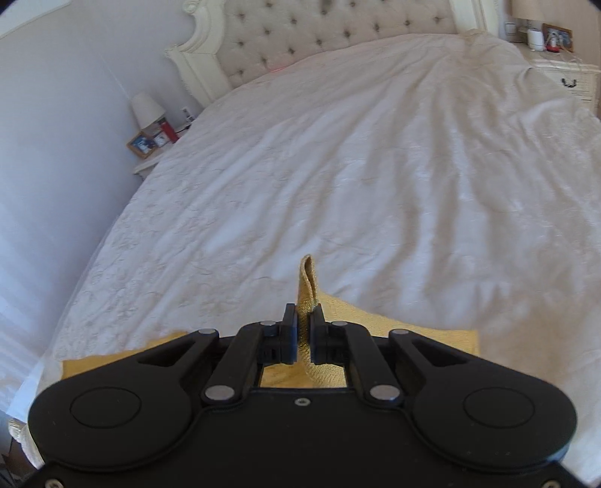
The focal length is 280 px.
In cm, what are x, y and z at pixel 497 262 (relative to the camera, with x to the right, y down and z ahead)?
(27.9, 2.2, 33.5)

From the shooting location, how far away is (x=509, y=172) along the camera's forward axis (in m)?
0.412

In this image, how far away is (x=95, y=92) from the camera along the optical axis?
124.3cm

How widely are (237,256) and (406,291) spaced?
0.340 m

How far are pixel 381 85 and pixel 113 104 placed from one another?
176.3cm

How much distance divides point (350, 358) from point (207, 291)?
0.500 meters

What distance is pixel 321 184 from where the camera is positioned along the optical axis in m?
0.600

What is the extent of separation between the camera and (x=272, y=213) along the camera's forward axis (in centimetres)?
60.4

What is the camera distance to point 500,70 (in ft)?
1.899

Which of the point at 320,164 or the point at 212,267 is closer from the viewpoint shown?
the point at 212,267

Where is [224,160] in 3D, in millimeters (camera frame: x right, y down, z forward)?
(-260, -279, 838)

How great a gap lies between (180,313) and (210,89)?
1484 mm

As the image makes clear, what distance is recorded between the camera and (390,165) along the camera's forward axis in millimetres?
559

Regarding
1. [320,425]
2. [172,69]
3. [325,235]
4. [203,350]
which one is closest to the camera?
[320,425]

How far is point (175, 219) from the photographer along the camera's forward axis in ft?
2.440

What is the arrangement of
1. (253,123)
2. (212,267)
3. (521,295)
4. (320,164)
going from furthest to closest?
(253,123)
(320,164)
(212,267)
(521,295)

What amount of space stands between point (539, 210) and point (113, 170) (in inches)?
80.69

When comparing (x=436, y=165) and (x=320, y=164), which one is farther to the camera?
(x=320, y=164)

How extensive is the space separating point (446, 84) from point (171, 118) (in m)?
1.718

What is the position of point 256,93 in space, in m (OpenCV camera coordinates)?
(-0.219, -0.694, 1.103)

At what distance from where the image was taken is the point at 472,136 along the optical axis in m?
0.511

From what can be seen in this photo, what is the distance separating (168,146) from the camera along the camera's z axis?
150.6 cm

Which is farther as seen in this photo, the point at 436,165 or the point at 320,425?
the point at 436,165
